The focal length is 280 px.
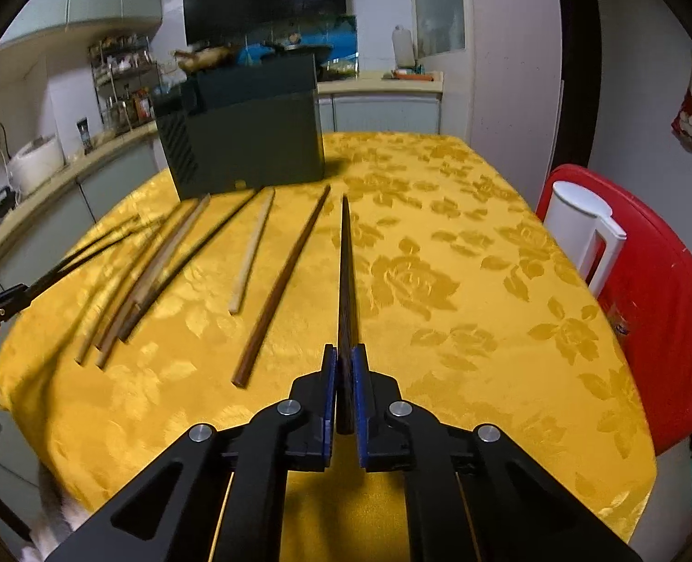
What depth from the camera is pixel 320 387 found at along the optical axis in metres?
0.084

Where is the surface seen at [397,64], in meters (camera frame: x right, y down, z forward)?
(0.255, -1.058, 1.070)

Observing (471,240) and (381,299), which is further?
(471,240)

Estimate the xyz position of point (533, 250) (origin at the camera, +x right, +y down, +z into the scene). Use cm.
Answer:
(16.6, -2.7, 21.1)

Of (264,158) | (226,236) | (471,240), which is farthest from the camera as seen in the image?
(264,158)

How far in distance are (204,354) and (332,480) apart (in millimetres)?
105

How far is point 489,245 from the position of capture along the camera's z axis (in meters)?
0.220

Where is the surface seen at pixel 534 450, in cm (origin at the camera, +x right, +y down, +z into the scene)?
(9.2, 8.2, 9.6)

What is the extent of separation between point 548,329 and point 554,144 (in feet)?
2.763

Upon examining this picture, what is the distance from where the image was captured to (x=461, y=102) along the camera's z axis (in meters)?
0.654

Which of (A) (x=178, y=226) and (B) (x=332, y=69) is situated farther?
(B) (x=332, y=69)

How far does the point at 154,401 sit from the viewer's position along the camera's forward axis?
0.417 feet

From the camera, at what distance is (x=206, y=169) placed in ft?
1.025

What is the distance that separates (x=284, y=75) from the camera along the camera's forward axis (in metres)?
0.272

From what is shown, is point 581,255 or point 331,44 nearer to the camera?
point 581,255

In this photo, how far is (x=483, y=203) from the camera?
0.277 metres

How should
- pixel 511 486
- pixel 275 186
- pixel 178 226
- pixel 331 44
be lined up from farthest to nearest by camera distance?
pixel 331 44 → pixel 275 186 → pixel 178 226 → pixel 511 486

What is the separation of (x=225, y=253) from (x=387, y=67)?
1467 millimetres

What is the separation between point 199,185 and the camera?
0.328 meters

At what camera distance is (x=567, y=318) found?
153 millimetres

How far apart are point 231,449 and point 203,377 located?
0.098 metres

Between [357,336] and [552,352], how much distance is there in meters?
0.124

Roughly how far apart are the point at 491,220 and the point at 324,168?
233 millimetres
